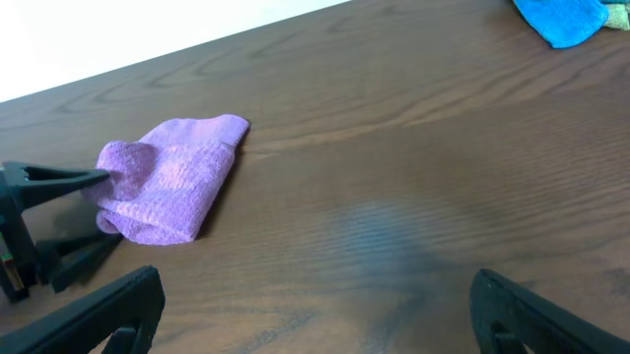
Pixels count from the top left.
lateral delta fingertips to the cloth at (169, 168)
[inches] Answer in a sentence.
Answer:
Measured sideways from the fingers, the position of the cloth at (169, 168) is 6.5 in left.
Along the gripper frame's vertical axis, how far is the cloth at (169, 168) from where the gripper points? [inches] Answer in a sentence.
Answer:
In gripper coordinates, the vertical correction needed to align with the cloth at (169, 168) is 2.9 in down.
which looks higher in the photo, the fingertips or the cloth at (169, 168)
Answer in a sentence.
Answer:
In the photo, the cloth at (169, 168) appears higher than the fingertips.
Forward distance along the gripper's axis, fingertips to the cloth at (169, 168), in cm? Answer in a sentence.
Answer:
Projected onto the approach axis, the distance from the fingertips to the cloth at (169, 168) comes to 26.1 cm.
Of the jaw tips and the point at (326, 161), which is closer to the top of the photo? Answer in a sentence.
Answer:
The point at (326, 161) is nearer the top of the photo than the jaw tips.
